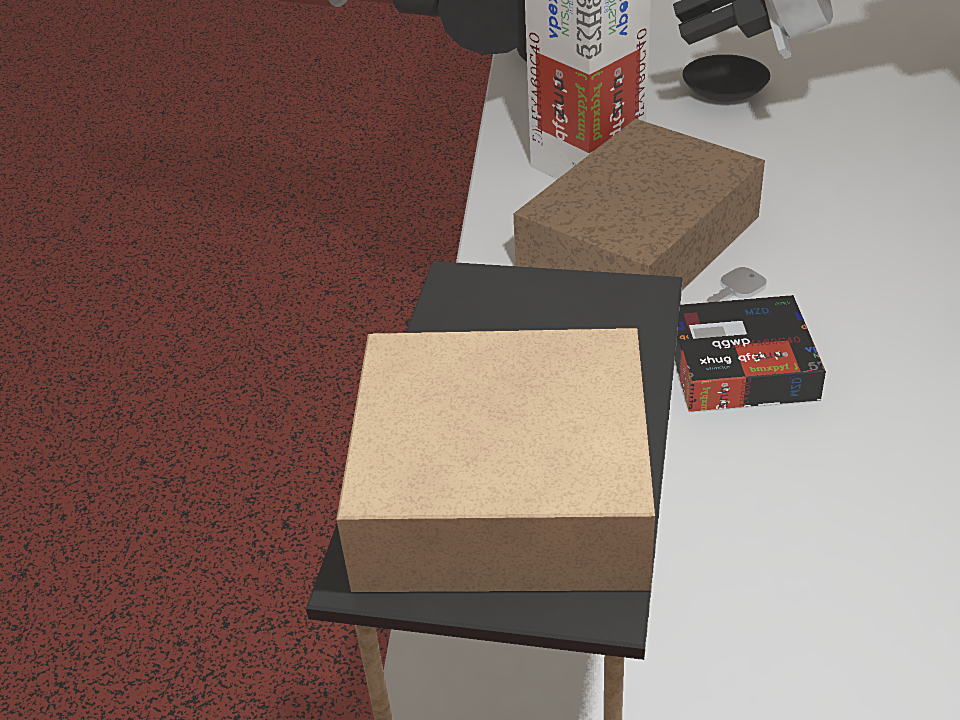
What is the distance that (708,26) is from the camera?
89.7 cm

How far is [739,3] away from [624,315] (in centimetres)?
44.9

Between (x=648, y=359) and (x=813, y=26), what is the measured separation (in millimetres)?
471

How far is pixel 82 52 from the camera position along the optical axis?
8.462 ft

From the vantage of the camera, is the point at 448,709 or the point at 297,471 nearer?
the point at 448,709

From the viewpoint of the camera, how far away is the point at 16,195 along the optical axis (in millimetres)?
2156

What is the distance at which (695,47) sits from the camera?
3.691 ft

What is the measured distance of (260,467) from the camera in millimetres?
1602

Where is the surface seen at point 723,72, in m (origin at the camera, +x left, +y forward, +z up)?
(-0.216, 1.073, 0.255)

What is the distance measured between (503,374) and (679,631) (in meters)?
0.252

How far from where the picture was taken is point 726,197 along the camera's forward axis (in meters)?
0.848

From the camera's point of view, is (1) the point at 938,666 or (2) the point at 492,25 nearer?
(1) the point at 938,666

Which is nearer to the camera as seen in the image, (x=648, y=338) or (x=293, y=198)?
(x=648, y=338)

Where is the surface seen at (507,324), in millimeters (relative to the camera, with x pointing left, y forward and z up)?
(-12, 526, 15)

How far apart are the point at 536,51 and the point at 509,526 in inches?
23.31

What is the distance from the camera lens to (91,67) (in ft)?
8.277

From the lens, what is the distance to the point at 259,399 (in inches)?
67.11
